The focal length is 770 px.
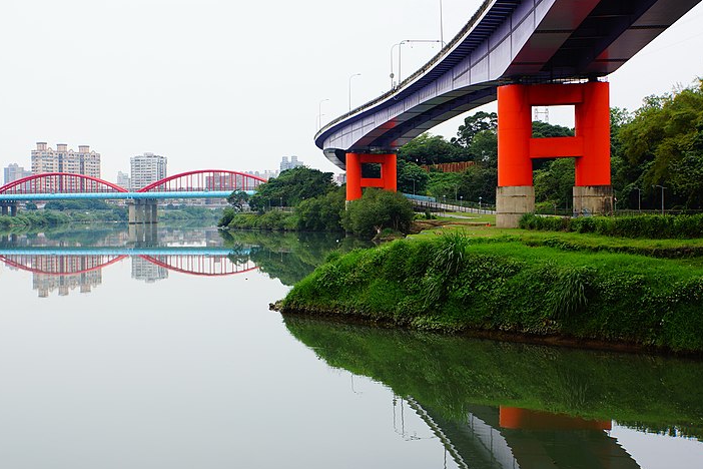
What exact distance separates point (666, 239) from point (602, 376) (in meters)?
5.70

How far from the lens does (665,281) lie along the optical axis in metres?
16.4

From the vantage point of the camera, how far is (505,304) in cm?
1848

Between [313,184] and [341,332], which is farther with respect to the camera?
[313,184]

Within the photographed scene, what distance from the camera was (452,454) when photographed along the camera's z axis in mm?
11352

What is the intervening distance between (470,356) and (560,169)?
1521 inches

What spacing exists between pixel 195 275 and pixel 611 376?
2583 cm

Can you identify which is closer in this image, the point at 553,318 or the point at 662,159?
the point at 553,318

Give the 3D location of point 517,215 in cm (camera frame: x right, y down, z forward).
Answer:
(595, -67, 2785)

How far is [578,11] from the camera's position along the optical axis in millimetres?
20534

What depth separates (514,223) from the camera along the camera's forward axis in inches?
1098

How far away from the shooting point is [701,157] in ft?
89.8

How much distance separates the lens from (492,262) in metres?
19.5

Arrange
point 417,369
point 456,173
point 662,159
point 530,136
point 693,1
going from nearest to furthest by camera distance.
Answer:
point 417,369 → point 693,1 → point 530,136 → point 662,159 → point 456,173

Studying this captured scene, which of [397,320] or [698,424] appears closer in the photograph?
[698,424]

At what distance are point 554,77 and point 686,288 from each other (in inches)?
551

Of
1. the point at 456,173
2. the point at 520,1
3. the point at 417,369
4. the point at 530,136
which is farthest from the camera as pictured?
the point at 456,173

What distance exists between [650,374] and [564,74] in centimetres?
1568

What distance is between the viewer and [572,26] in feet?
72.6

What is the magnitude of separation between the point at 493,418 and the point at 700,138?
62.7 ft

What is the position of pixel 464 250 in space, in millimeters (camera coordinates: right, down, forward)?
(2918, 402, 20086)

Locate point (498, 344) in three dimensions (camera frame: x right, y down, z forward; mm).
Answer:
(3346, 2501, 17717)

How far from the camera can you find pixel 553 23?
2172 centimetres
